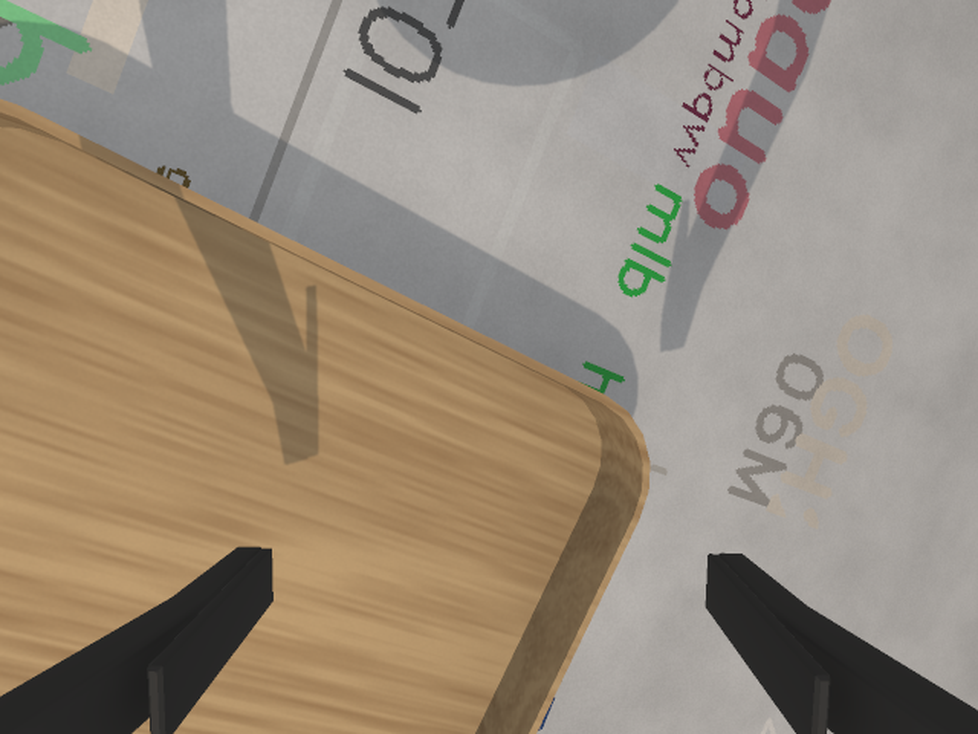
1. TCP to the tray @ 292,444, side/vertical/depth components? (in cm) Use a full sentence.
The fingertips will meet the tray @ 292,444 after a gripper-frame move of 4.6 cm left, 2.0 cm up and 2.7 cm forward.
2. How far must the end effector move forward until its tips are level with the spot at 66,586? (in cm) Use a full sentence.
In the gripper's forward direction, the gap from the tips to the spot at 66,586 measures 1.4 cm.
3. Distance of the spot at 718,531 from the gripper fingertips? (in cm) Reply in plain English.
Straight-line range from the fingertips to the spot at 718,531: 10.3 cm.
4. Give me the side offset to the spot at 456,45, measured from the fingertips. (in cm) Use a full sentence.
Compared with the fingertips, the spot at 456,45 sits off to the side by 0.8 cm left.
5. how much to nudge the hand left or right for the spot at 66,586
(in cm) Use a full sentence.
The side offset from the fingertips to the spot at 66,586 works out to 9.2 cm left.
